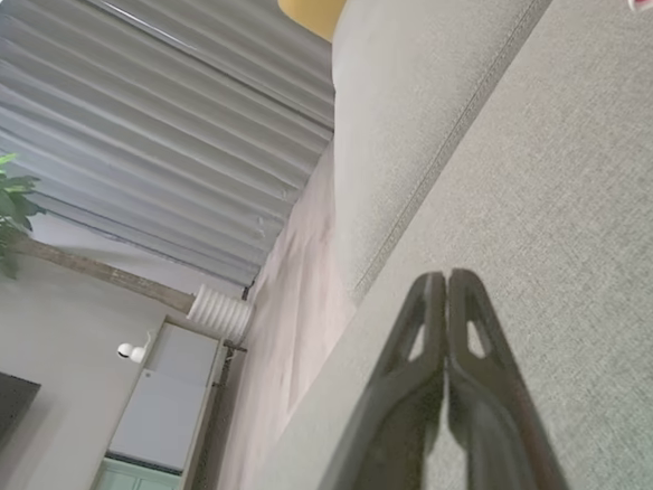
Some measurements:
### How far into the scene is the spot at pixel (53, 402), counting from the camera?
2927 millimeters

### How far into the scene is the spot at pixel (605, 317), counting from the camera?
178 millimeters

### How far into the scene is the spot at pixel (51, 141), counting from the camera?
3875 millimeters

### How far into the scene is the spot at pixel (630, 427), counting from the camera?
152 millimeters

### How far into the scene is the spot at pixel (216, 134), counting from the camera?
3841 millimeters

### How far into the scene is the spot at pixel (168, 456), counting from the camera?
2553 millimeters

